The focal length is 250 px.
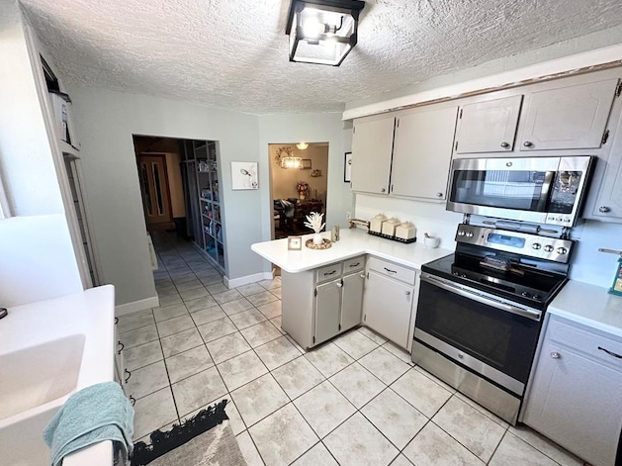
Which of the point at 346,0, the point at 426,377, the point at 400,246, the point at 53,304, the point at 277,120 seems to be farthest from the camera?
the point at 277,120

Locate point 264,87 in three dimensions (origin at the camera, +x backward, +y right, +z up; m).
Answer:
(-2.26, -0.42, 1.32)

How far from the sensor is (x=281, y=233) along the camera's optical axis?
618 centimetres

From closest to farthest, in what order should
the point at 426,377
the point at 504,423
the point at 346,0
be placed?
the point at 346,0
the point at 504,423
the point at 426,377

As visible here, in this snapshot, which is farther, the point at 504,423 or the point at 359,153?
the point at 359,153

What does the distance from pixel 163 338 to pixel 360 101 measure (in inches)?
123

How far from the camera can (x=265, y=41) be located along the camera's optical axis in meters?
1.47

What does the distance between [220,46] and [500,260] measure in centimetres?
242

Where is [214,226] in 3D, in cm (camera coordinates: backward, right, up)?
(-410, -158, 12)

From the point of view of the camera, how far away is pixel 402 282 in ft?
6.99

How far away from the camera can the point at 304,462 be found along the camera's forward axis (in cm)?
144

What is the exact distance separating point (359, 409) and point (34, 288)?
82.9 inches

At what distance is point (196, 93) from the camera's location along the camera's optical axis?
2.46m

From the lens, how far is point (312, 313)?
2161 mm

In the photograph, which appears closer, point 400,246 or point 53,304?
point 53,304

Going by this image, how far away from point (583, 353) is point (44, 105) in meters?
3.11

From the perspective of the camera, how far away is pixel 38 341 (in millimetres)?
1084

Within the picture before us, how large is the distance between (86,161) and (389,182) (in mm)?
2921

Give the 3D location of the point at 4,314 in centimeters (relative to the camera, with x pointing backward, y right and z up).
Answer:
(-126, -153, -40)

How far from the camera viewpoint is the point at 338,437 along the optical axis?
1575 millimetres

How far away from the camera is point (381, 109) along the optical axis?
245cm

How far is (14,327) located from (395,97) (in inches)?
118

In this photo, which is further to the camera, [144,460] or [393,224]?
[393,224]
